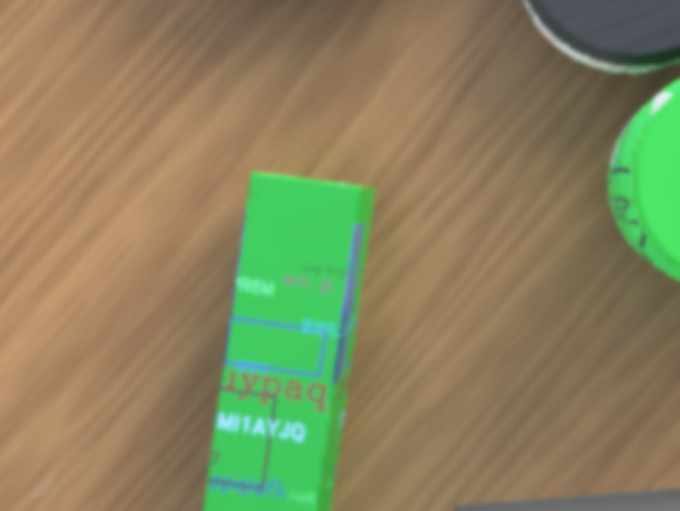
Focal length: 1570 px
Input: Judging from the image, how far is the box located at [276, 442] from the point at [527, 324] (cm)? Number only.
Output: 10.1
Input: distance between the point at [73, 326] and the point at [199, 109] (cm)? Number only.
Output: 9.1
Input: How far away from the viewer does the box located at [276, 442] sit (cm)? Number only.
Output: 53.0
Input: Estimate the distance between the camera and the point at [527, 324]. (in cm) Number only.
Output: 56.3
Input: Please report the distance between the lens and the point at [283, 150]. (in cm) Number only.
Output: 57.2
Input: What's the depth of the point at [73, 326] in this frame (cm)? Number only.
Output: 58.4
Input: From the camera, how far is the point at [317, 50] (cm)? Number only.
Output: 56.9
